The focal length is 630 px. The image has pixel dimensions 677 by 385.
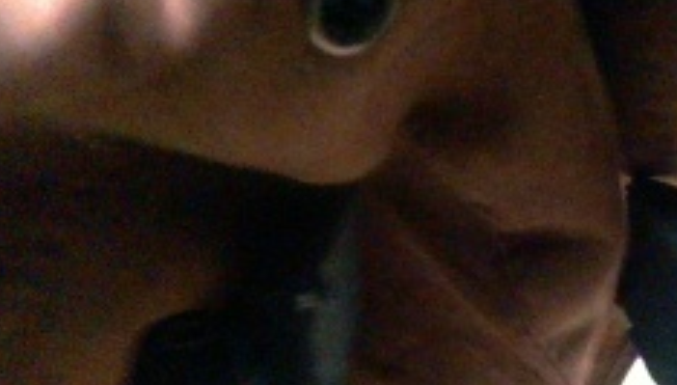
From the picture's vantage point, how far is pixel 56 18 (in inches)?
2.70

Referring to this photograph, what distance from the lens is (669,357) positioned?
3.08 inches

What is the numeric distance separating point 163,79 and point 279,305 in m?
0.027

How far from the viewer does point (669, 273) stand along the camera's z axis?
7.6 centimetres

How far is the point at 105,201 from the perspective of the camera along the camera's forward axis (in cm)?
8.5

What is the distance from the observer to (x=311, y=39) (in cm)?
6.8

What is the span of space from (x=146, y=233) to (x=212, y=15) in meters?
0.033

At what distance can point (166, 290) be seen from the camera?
3.50 inches

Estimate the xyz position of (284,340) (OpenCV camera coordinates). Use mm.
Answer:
(-6, 17, 72)

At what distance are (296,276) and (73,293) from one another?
3.4 centimetres

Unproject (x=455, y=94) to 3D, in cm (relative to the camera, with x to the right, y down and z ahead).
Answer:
(1.5, -1.3, 8.0)

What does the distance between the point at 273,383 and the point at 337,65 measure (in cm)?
3.7

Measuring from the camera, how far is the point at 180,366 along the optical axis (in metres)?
0.070

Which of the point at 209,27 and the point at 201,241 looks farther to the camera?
the point at 201,241

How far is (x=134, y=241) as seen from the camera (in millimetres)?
87

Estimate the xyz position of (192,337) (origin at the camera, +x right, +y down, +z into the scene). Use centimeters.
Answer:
(-1.6, 1.6, 7.4)

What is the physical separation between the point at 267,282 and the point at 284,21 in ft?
0.094

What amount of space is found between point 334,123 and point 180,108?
0.017 meters

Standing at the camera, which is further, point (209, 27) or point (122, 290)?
point (122, 290)

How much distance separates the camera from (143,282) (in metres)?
0.088
